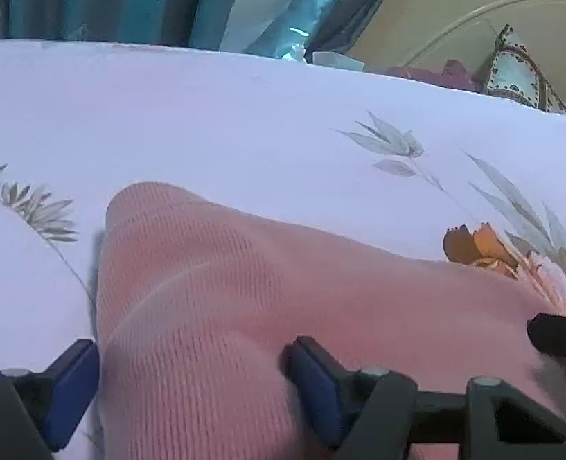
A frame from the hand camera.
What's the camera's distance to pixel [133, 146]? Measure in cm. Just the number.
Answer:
26.3
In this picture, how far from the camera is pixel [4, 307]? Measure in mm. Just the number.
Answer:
165
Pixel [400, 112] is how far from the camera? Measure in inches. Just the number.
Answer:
15.3
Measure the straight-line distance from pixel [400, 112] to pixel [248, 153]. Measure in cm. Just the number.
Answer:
15.7
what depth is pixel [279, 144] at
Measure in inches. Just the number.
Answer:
12.0
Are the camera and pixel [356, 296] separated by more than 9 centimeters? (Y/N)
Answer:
Y.
